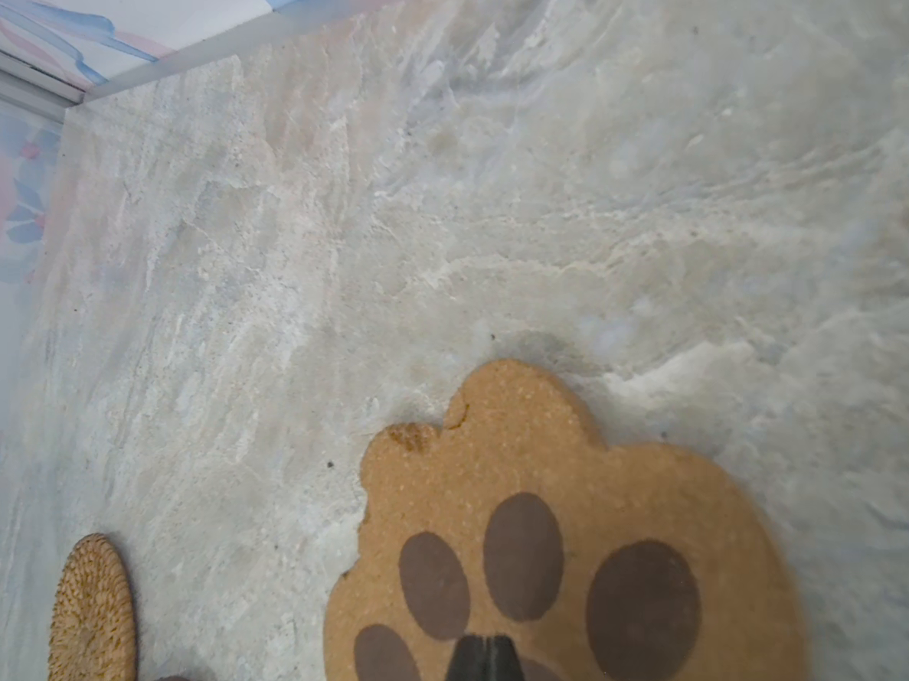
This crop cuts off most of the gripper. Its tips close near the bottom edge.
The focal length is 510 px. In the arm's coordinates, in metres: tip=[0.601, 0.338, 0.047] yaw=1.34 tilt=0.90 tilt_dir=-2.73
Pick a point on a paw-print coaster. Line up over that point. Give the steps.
Paw-print coaster: at (582, 549)
Going straight down, the gripper lands at: (525, 644)
Error right in the picture ≈ 0.014 m
Error up in the picture ≈ 0.019 m
Picture right, in the arm's axes = (cos(yaw), sin(yaw)) = (cos(1.34), sin(1.34)) = (0.229, 0.973)
Picture up, in the arm's axes = (-sin(yaw), cos(yaw)) = (-0.973, 0.229)
Move = error right * picture right + error up * picture up = 0.014 * (0.229, 0.973) + 0.019 * (-0.973, 0.229) = (-0.015, 0.018) m
Goal = tip + move = (0.601, 0.338) + (-0.015, 0.018) = (0.586, 0.356) m
Length of the move = sqrt((-0.015)^2 + 0.018^2) = 0.023 m
Lined up before the move (within 0.02 m)? 0.023 >= 0.02, so no
